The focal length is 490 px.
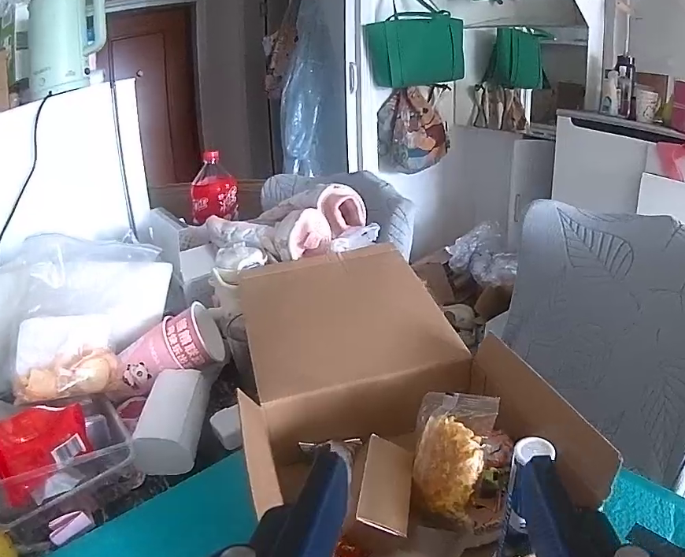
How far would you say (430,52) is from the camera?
1.946 metres

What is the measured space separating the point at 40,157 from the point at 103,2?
0.353 metres

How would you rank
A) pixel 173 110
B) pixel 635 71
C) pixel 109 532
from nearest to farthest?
pixel 109 532 < pixel 635 71 < pixel 173 110

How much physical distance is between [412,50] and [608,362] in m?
1.703

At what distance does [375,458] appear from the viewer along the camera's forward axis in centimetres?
40.0

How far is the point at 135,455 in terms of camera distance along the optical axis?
49.1cm

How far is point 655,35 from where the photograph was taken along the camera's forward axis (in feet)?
5.047

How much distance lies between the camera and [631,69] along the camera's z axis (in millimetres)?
1547

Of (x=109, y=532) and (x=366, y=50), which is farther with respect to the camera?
(x=366, y=50)

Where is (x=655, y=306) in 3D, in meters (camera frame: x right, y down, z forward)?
(0.437, 0.030, 0.579)

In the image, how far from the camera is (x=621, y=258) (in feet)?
2.092

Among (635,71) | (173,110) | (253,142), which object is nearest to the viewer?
(635,71)

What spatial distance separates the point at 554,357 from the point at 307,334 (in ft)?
1.308

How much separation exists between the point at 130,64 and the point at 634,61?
3484mm

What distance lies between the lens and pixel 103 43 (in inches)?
34.60

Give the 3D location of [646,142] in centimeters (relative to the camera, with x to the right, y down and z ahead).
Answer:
(101.9, -51.0, 138.9)

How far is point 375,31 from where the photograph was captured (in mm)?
1869

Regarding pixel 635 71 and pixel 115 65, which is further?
pixel 115 65

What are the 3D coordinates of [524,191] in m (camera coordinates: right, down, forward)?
(0.810, -0.410, 2.065)

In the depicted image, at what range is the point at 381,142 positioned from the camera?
217.5 cm

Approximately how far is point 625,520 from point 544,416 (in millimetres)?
145

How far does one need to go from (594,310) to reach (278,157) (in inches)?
102.88

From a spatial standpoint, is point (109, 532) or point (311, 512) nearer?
point (311, 512)
